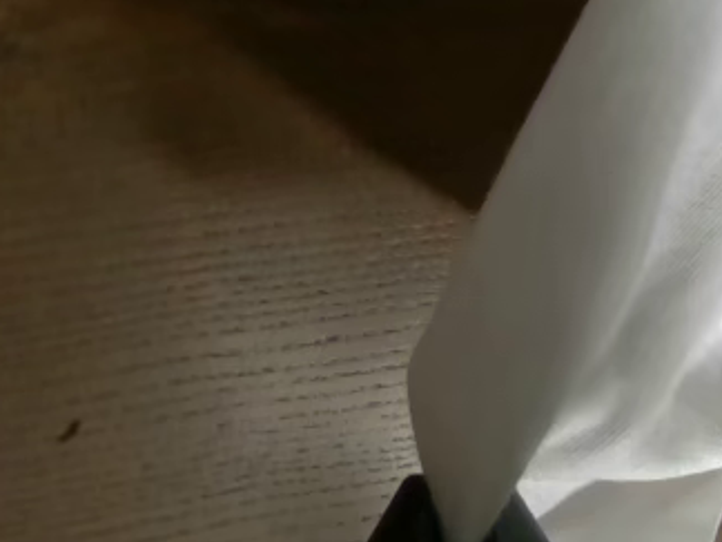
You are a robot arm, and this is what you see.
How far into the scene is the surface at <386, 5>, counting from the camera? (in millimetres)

163 millimetres.

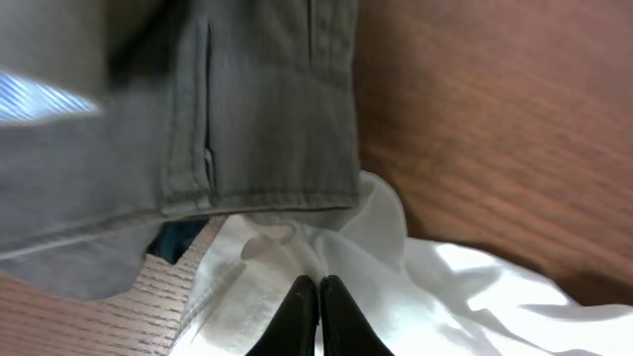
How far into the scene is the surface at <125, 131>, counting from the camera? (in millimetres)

70 millimetres.

